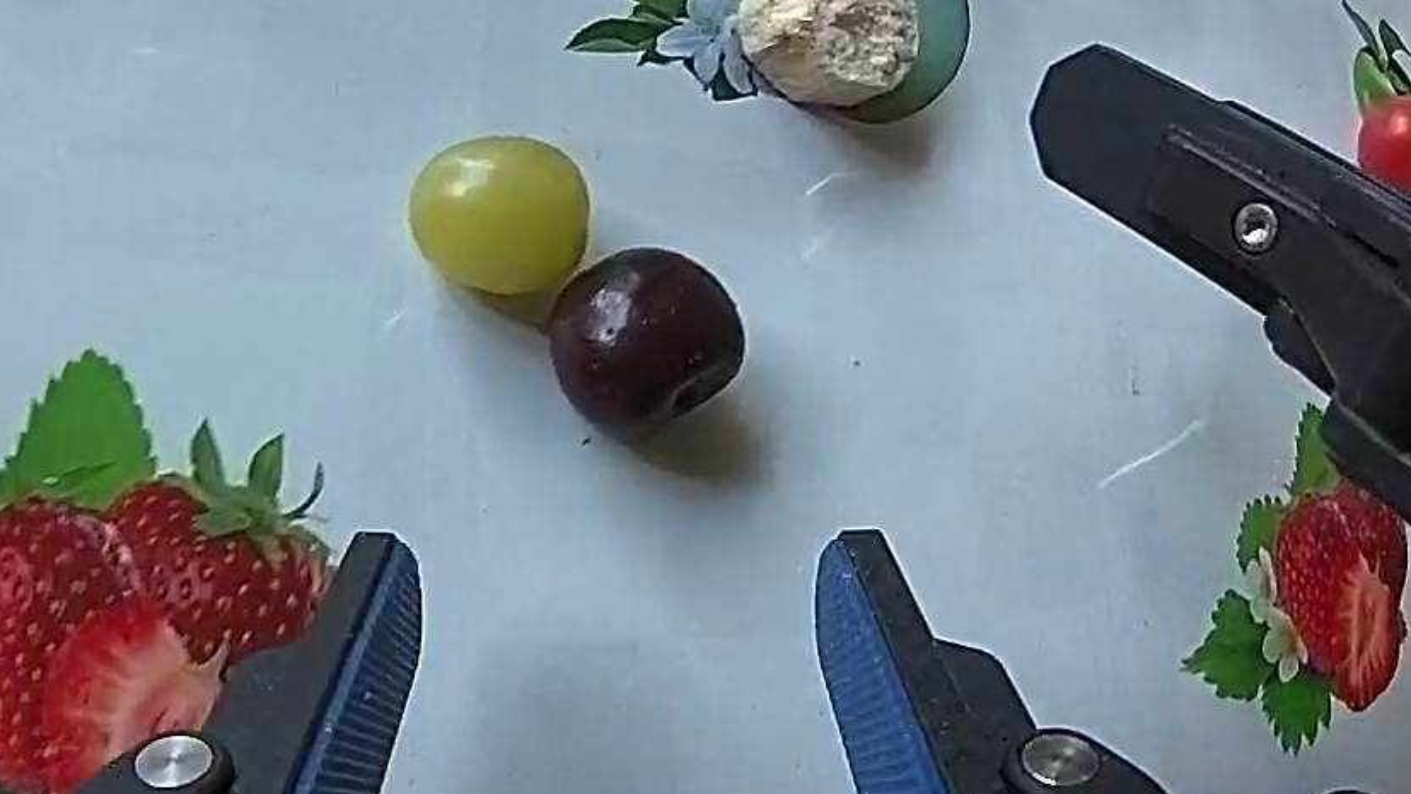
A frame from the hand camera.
1. Is the dark plum's width bigger than 1 centimeter?
Yes
2. For a 5 centimeters opening, is the green grape narrow enough?
Yes
3. I'd like to know the distance between the green grape near (499, 214) and the dark plum near (647, 342).
2.8 centimeters
